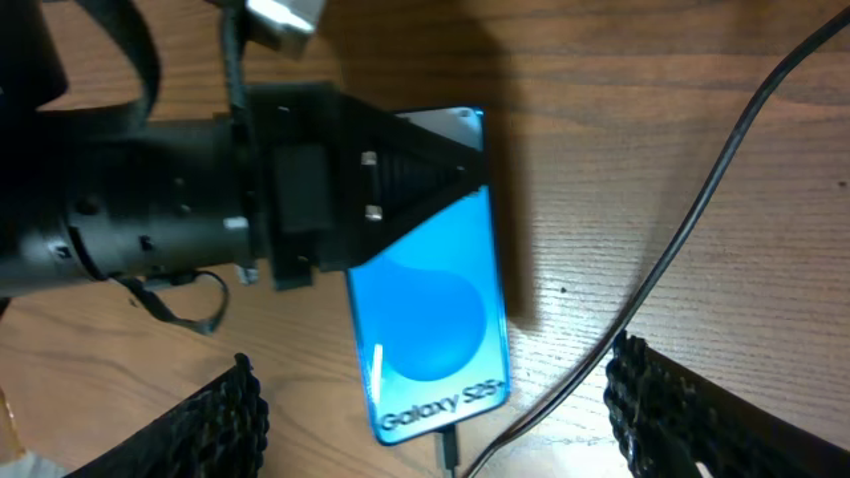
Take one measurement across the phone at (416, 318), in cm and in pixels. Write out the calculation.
Physical size ≈ 7.4 cm
Edge pixels: (355, 327), (504, 306)
Apparent size = √((504 − 355)² + (327 − 306)²) = 150 px
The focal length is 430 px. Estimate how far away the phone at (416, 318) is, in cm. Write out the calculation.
Depth = focal length × physical size / apparent size = 430 × 7.4 / 150 = 21.2 cm
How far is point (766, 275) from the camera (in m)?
0.201
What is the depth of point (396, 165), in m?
0.174
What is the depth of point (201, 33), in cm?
31.9
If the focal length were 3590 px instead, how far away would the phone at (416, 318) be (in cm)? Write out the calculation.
Depth = focal length × physical size / apparent size = 3590 × 7.4 / 150 = 177.1 cm
